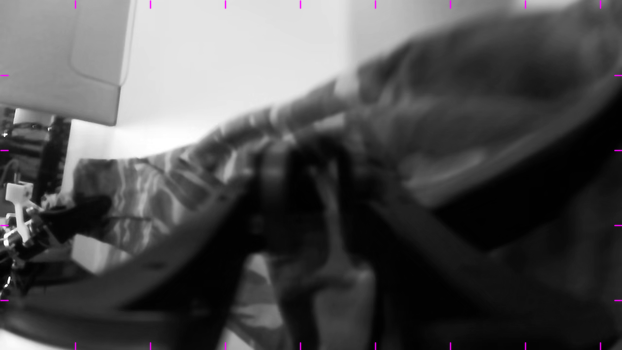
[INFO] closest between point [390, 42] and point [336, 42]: point [390, 42]
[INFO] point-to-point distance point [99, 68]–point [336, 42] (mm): 745
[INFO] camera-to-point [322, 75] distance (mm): 184
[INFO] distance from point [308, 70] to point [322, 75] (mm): 16
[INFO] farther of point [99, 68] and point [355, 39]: point [99, 68]
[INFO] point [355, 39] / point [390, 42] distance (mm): 27
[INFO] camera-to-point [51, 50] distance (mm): 600
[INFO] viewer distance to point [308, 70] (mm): 195
